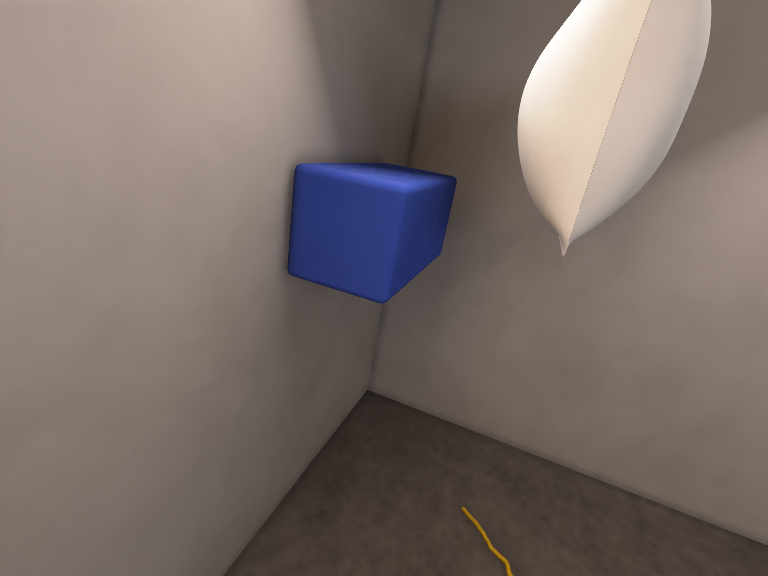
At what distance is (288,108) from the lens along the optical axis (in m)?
0.875

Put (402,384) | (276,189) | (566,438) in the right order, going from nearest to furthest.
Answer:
(276,189) → (566,438) → (402,384)

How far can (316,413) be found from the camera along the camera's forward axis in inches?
61.57

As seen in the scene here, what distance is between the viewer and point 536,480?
177.4 cm

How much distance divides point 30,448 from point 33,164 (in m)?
0.400

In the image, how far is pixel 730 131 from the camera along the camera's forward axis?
51.48 inches

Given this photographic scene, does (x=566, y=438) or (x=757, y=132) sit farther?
(x=566, y=438)

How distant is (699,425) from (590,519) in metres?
0.600

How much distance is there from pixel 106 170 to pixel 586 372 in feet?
5.991

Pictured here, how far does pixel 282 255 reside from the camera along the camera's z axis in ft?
3.339

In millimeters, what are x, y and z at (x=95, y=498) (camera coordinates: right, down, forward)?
(-511, 373, 684)

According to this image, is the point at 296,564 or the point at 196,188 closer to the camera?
the point at 196,188

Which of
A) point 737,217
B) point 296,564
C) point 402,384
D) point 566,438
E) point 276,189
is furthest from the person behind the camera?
point 402,384

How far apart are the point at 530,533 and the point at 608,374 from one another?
732mm

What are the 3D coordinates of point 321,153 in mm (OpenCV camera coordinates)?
(-171, -368, 1056)

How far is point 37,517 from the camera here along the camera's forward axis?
0.594 meters

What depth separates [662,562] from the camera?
58.82 inches

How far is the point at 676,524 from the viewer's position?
1.672 m

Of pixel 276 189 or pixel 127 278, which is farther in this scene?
pixel 276 189

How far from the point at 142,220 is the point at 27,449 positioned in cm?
36.7

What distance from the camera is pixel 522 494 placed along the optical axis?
5.537 ft

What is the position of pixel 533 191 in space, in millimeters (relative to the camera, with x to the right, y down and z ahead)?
(254, -164, 657)

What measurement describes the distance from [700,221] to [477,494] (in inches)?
54.18
